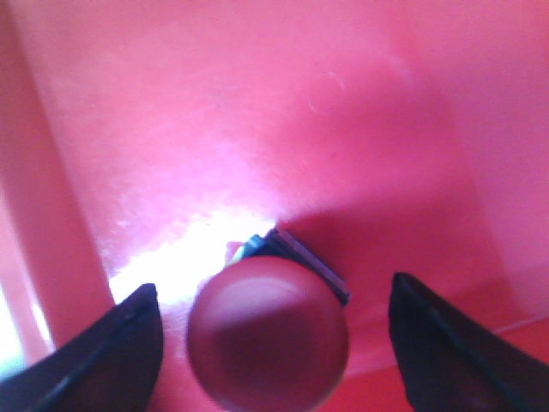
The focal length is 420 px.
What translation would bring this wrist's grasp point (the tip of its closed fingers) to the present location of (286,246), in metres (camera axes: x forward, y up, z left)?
(0.030, 0.014, -0.002)

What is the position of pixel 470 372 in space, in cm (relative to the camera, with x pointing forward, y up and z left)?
(7.3, -3.0, -3.4)

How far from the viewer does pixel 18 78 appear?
6.77 inches

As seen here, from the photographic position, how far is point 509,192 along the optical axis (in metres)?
0.161

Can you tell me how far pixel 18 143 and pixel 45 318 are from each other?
0.219 feet

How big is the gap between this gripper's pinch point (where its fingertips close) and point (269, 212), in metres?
0.059

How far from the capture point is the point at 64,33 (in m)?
0.177

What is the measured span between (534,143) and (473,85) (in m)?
0.031

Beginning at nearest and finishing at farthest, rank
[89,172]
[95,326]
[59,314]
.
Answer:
[95,326], [59,314], [89,172]

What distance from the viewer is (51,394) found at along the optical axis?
6.6cm

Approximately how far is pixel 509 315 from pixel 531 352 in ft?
0.056

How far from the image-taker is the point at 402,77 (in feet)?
0.543

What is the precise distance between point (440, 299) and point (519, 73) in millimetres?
109

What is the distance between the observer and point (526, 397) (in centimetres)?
6.2

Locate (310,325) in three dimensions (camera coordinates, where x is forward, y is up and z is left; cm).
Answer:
(9.1, -2.8, -0.8)

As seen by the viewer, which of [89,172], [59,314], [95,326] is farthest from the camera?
[89,172]

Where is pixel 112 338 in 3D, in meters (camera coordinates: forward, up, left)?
(0.084, -0.028, 0.031)

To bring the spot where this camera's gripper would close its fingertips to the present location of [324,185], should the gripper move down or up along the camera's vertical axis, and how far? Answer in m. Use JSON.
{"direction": "up", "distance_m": 0.036}

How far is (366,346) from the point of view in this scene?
6.54 inches

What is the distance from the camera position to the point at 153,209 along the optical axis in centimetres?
17.4

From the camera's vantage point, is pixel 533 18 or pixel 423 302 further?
pixel 533 18

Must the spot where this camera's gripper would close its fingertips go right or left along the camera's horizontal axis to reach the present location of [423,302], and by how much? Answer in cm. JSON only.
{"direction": "right", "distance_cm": 3.1}

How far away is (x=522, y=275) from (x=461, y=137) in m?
0.057

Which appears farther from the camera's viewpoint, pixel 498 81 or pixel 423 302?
pixel 498 81

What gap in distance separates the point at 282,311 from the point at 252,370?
0.57 inches

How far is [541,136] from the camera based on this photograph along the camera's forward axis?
160mm

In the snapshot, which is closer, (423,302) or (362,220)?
(423,302)
